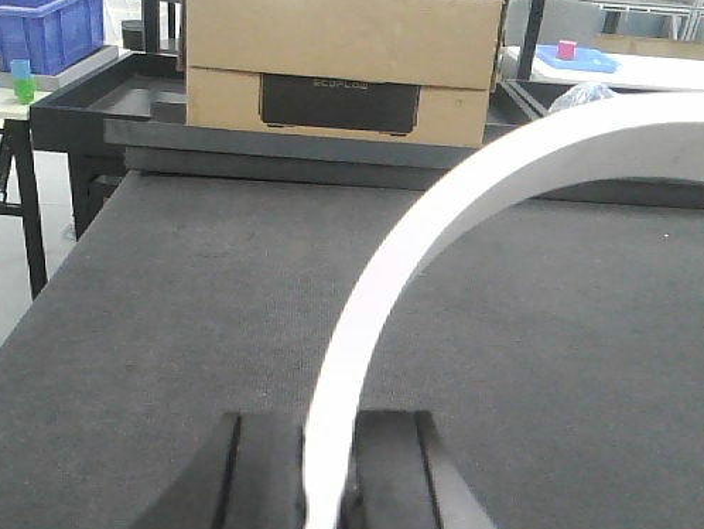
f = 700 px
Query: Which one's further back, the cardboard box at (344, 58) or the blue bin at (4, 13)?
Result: blue bin
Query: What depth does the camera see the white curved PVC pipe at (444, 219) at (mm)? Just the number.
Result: 134
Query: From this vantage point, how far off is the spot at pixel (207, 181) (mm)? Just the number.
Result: 1076
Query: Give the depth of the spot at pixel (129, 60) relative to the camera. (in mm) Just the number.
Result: 1853
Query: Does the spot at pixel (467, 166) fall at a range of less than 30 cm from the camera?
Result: yes
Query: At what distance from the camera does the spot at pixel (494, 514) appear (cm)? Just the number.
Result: 52.8
